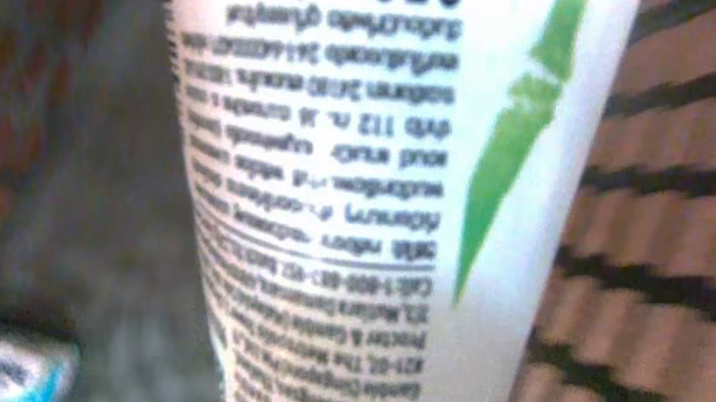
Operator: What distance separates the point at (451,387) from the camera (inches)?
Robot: 2.4 in
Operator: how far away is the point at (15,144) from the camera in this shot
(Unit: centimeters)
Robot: 29.0 cm
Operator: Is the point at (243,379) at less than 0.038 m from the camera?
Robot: no
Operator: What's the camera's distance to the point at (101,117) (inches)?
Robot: 12.3 in
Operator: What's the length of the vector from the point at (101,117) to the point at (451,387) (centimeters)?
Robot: 30.7 cm
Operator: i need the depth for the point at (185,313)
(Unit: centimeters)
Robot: 32.0 cm
